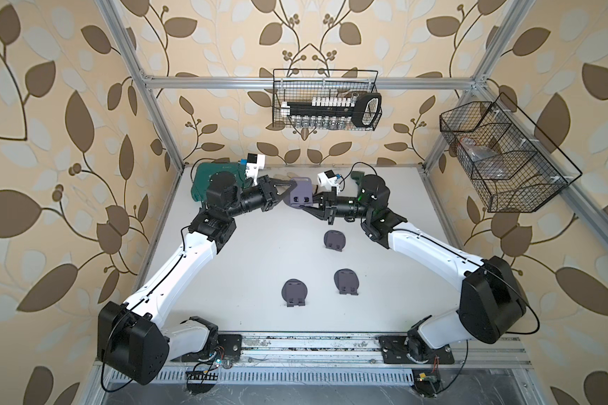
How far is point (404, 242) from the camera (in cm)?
56.4
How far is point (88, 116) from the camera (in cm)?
71.5
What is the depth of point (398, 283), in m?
0.845
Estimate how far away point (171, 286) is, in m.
0.450
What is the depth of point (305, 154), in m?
1.215
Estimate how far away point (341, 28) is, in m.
0.810
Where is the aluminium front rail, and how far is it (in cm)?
(255, 351), 76.9 cm
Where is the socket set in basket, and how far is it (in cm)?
(362, 109), 84.7 cm
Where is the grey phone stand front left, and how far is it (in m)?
(294, 292), 0.855 m
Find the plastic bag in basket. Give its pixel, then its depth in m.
(489, 163), 0.713 m
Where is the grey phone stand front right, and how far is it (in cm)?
(346, 280), 88.0 cm
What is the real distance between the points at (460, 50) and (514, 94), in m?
0.221
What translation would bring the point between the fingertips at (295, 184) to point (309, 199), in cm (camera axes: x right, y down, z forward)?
3.7, 3.9, -0.3
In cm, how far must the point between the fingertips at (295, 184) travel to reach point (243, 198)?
14.7
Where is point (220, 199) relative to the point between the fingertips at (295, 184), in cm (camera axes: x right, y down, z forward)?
-16.1, 3.5, -14.2
